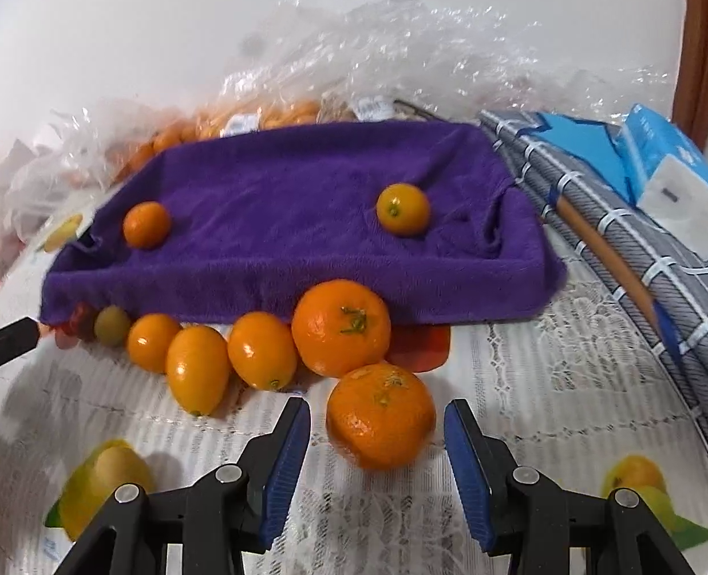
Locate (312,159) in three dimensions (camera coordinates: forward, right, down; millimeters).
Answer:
(316, -40, -121)

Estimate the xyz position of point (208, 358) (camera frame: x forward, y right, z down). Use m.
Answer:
(0.144, -0.065, 0.030)

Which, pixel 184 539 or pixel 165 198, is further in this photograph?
pixel 165 198

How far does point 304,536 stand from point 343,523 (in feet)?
0.053

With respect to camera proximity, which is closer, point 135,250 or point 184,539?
point 184,539

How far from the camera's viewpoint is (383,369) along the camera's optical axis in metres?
0.127

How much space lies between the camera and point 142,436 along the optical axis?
0.463ft

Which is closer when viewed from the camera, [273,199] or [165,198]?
[273,199]

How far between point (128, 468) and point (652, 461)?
0.765 ft

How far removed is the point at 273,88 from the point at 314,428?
410mm

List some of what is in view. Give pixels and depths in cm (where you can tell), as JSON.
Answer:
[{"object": "purple towel", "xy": [313, 226], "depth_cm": 23.8}, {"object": "green fruit", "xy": [113, 324], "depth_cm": 17.8}, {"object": "blue tissue pack", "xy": [674, 175]}, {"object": "loose orange", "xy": [382, 416], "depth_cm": 11.3}]

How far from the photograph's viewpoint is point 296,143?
316 mm

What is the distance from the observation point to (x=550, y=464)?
0.115 meters

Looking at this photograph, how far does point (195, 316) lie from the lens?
0.183 metres

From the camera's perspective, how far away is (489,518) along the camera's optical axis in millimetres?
62

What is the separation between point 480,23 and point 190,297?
0.447 meters

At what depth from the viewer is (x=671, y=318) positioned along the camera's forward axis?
12.6 centimetres

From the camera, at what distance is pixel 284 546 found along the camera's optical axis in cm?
10.4
